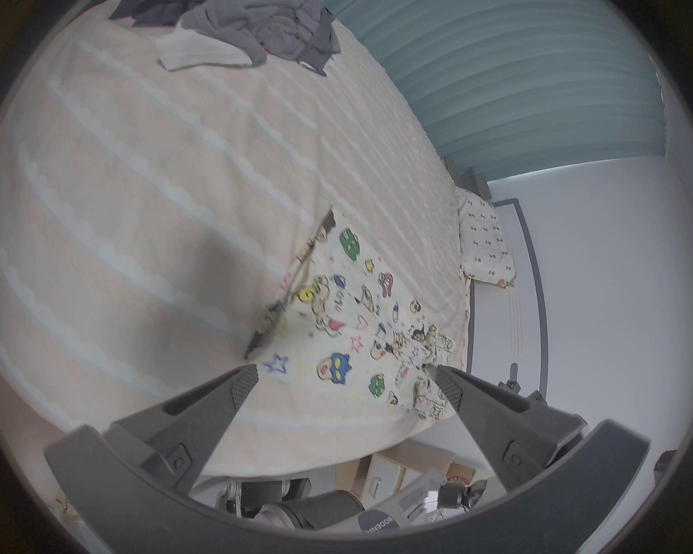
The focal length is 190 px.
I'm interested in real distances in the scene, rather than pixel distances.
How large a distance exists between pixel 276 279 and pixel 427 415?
1.627ft

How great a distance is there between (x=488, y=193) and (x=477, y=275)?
833 mm

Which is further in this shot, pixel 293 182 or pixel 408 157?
pixel 408 157

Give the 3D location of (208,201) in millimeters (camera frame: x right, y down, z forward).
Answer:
(-133, -73, 150)

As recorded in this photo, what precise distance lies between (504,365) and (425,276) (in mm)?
855

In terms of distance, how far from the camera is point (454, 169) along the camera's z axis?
1.309m

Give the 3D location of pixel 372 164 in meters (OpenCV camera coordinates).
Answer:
(0.057, -0.247, 0.375)

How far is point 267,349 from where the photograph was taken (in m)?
0.154

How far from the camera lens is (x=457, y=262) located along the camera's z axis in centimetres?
85.4

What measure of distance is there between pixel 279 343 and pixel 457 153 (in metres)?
1.821

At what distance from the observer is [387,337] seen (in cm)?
29.9

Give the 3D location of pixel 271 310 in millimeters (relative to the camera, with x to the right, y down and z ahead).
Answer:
(-77, 34, 185)

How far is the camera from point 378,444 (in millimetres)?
294

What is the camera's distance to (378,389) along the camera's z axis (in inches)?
11.59

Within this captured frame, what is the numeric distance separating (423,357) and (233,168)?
1.586 ft

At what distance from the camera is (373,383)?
287 mm

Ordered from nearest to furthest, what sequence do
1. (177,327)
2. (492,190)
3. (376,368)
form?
(177,327), (376,368), (492,190)

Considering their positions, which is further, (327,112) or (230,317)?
(327,112)

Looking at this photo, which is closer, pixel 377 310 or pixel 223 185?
pixel 223 185

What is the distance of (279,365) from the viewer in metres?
0.164

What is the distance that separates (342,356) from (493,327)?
3.676ft

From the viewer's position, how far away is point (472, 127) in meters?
0.975

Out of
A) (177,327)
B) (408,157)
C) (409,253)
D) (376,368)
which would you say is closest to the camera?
(177,327)
